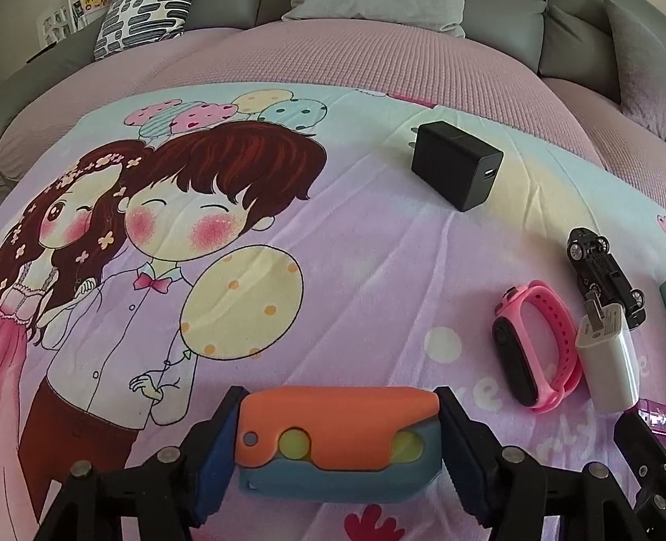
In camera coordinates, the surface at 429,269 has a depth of 163 millimetres.
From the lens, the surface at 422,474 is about 84 millimetres away.
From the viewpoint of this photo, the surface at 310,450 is 88 millimetres away.
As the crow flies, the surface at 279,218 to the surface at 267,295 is 49 millimetres.
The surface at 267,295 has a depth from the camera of 155 millimetres.
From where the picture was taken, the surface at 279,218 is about 180 millimetres away.
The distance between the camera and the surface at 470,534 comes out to 88 millimetres.
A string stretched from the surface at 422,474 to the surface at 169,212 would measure 197 millimetres.
